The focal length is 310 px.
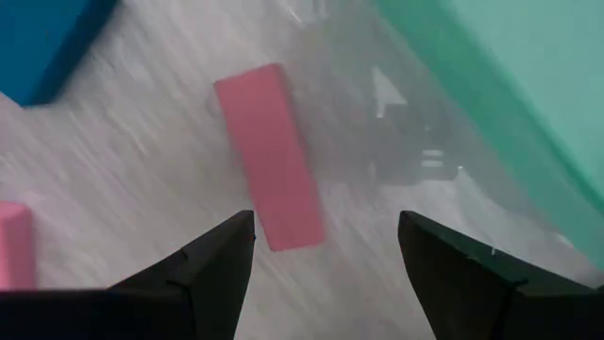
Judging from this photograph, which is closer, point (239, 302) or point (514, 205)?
point (239, 302)

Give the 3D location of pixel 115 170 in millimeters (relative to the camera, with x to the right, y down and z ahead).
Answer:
(-88, 0, 146)

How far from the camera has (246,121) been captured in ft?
0.410

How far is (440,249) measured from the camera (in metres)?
0.080

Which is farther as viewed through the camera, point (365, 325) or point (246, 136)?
point (365, 325)

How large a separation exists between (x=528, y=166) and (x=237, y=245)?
119 mm

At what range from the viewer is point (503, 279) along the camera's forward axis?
6.1 cm

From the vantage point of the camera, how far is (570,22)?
10.7 centimetres

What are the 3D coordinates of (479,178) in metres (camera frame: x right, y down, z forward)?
(0.075, 0.004, 0.128)

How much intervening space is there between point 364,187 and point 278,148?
0.136ft

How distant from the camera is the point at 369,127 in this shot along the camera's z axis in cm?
12.7

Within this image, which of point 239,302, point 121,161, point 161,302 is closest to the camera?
point 161,302

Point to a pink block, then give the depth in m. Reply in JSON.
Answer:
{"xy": [271, 153], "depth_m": 0.126}

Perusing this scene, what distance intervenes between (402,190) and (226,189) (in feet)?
0.260

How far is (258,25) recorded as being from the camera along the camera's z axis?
11.9 centimetres

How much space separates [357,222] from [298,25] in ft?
0.283

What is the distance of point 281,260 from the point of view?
0.497ft

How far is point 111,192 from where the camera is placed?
0.150 meters
